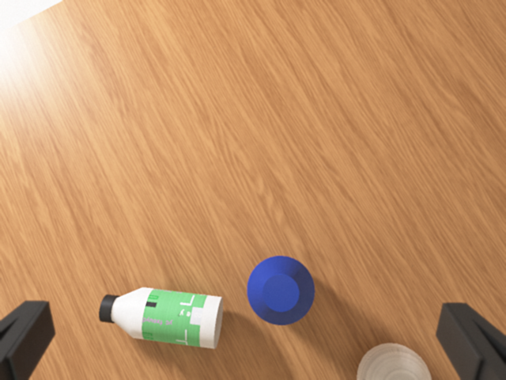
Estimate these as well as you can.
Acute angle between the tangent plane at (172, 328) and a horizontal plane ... 19°
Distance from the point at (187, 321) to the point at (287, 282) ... 14.5 centimetres
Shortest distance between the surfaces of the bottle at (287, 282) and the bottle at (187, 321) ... 3.4 centimetres
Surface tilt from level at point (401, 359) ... 48°
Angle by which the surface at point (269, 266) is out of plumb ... 32°
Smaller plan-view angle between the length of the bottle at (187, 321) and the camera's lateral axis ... 7°
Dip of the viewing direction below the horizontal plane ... 79°
